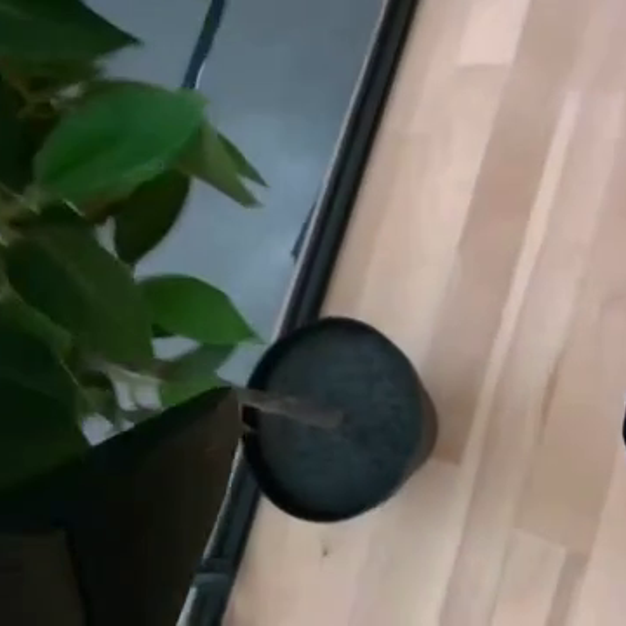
Is the plant pot at pixel 334,418 higher or lower than the gripper's aim point in the wrist camera, and by what distance?
(1) 12 cm down
(2) 12 cm up
-> 1
i need the depth for the plant pot at pixel 334,418
(1) 21 cm
(2) 54 cm
(3) 34 cm
(4) 13 cm
-> 3
My fingers vs the plant pot at pixel 334,418: how far apart, left to right?
(1) 3 cm right
(2) 3 cm left
-> 2
